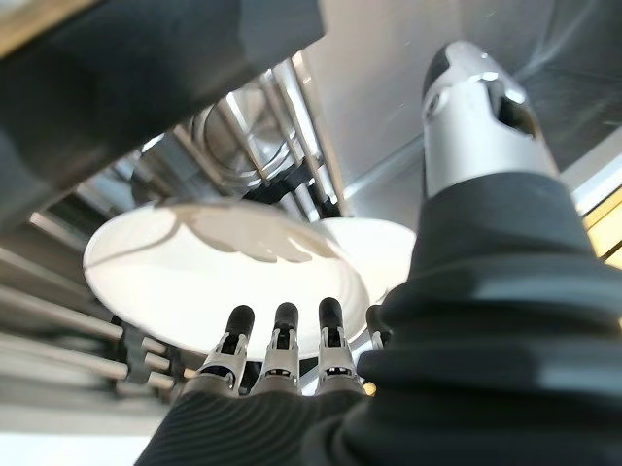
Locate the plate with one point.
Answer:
[195,282]

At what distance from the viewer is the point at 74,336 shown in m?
0.184

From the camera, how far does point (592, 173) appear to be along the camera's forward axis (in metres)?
0.392

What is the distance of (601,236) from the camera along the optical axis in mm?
474
